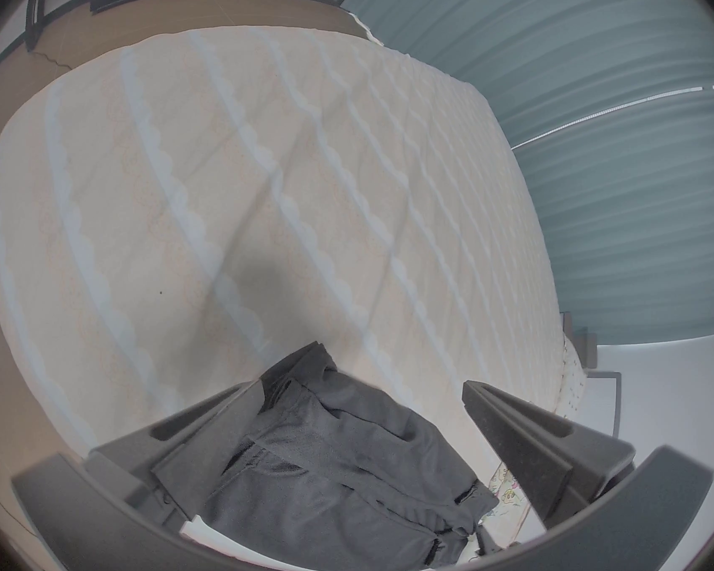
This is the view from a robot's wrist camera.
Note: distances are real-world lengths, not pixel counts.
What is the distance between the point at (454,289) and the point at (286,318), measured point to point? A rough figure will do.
about 23 cm

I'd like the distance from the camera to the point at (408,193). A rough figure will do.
about 26 cm

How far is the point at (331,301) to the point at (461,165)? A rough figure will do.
about 39 cm

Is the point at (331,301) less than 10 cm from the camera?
no

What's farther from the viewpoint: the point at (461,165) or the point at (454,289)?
the point at (461,165)

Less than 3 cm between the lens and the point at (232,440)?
no

